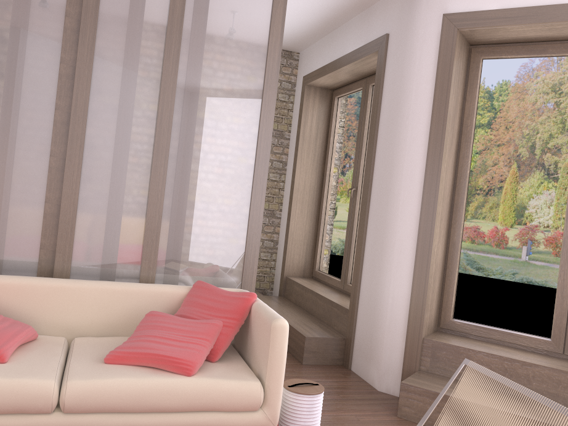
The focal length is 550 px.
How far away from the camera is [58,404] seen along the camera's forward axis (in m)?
2.64

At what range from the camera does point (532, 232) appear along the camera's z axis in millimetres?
4036

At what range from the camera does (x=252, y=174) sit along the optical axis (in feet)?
12.6

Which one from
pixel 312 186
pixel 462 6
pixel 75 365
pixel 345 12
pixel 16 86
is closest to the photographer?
pixel 75 365

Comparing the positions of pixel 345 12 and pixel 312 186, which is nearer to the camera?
pixel 345 12

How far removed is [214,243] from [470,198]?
6.65 feet

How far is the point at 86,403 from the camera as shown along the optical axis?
2.55m

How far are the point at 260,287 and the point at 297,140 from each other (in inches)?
74.4

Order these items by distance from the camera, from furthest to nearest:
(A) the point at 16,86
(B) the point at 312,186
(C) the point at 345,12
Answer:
(B) the point at 312,186
(C) the point at 345,12
(A) the point at 16,86

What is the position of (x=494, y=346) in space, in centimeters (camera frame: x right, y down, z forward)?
(155, 98, 405)

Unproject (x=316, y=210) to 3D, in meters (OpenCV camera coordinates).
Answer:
(0.40, -0.03, 6.58)

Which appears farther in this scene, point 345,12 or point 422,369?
point 345,12

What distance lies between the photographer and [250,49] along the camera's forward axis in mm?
3780

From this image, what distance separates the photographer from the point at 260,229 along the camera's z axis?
3.86m

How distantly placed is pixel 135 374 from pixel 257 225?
1461 mm

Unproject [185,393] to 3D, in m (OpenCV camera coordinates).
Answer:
(-0.49, 0.89, 2.69)

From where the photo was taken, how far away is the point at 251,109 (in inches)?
150

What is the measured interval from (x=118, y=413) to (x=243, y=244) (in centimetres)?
151

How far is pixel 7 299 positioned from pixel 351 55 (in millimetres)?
3685

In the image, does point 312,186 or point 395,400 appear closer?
point 395,400

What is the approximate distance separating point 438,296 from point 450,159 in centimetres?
107

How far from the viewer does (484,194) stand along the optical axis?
4219 mm

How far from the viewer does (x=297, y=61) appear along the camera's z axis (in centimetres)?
685
